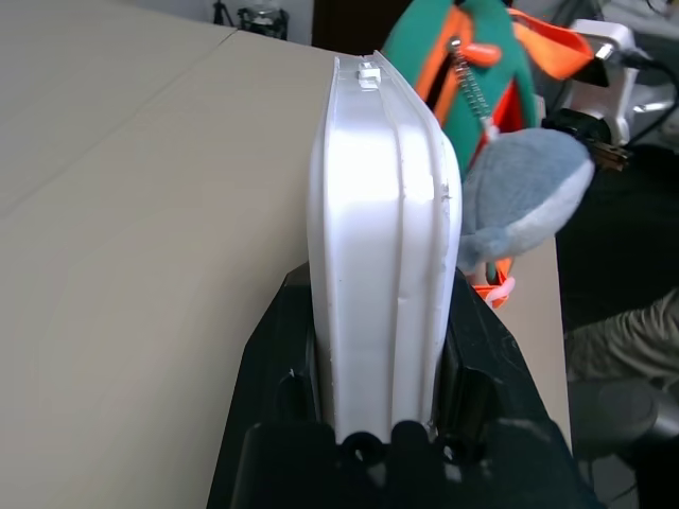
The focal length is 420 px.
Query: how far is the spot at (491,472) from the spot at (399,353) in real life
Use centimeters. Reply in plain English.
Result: roughly 3.1 cm
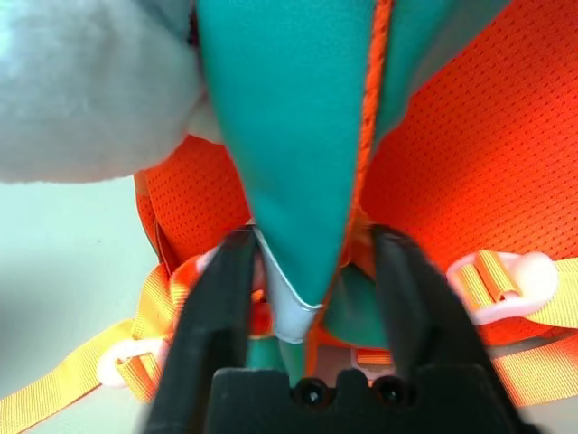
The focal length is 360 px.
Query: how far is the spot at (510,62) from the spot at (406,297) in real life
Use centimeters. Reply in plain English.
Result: roughly 9.0 cm
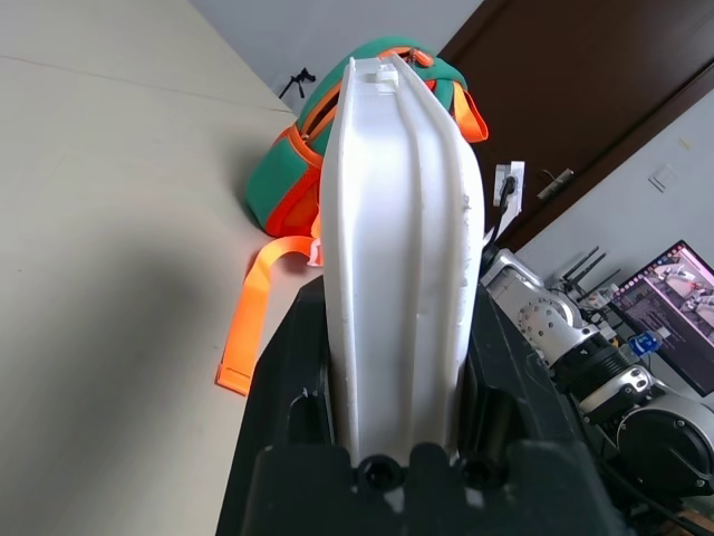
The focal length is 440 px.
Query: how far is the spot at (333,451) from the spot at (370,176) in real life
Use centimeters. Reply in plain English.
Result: roughly 4.5 cm
